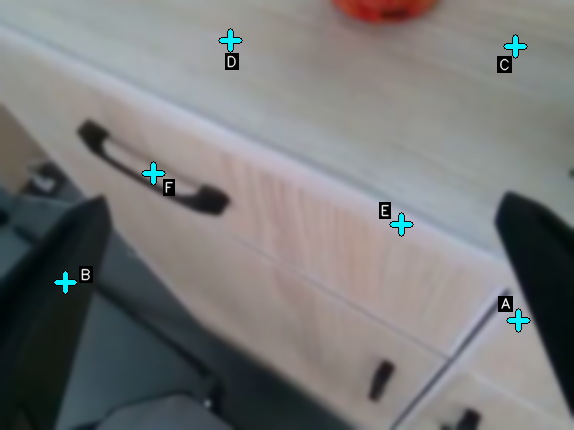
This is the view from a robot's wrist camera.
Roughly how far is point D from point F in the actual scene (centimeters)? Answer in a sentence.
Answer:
As the crow flies, point D to point F is 13.1cm.
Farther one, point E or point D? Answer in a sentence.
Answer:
Of the two, point E and point D, the farther is point D.
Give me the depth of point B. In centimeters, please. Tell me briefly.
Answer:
The depth at point B is 9.4cm.
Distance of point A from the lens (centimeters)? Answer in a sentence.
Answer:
Judging by eye, point A is 23.5cm from the camera.
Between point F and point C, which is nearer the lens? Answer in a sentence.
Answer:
Comparing point C and point F, the smaller distance from the camera belongs to point C.
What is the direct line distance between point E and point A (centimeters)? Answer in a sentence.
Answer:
The direct distance between point E and point A works out to 7.3cm.
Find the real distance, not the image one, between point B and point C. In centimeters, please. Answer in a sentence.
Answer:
Measured in 3D, the distance from point B to point C is 23.6cm.
